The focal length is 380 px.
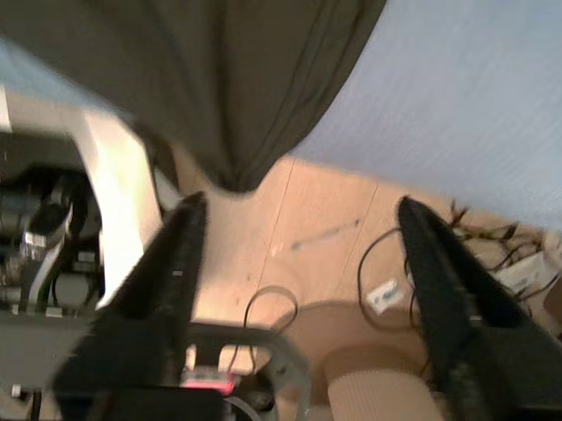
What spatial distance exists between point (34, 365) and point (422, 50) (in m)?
0.295

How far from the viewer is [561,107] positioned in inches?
8.13

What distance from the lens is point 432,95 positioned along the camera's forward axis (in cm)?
19.6

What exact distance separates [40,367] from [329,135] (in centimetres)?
23.5

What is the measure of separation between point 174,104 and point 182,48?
2.4cm

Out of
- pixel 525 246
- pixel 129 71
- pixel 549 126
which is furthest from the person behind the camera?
pixel 525 246

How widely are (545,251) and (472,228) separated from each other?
203mm

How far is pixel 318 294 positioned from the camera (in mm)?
848

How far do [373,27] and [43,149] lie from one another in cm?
50.5

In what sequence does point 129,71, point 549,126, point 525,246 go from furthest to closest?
1. point 525,246
2. point 549,126
3. point 129,71

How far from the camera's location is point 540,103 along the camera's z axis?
0.204m

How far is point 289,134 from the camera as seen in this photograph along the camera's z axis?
0.187 metres

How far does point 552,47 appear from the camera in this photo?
0.187m

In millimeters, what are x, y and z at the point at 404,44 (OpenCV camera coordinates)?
(58, -79, 180)

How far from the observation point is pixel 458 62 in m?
0.189

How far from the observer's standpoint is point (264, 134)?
0.180 metres

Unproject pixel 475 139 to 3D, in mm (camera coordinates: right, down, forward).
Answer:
(110, -40, 216)

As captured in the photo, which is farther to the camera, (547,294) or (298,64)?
(547,294)

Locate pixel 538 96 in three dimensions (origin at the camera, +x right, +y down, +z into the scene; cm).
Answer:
(13.6, -6.1, 20.2)

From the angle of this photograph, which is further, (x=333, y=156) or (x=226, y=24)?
(x=333, y=156)

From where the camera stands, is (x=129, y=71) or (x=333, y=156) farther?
(x=333, y=156)

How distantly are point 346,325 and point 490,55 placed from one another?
32.00 inches

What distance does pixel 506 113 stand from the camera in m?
0.206
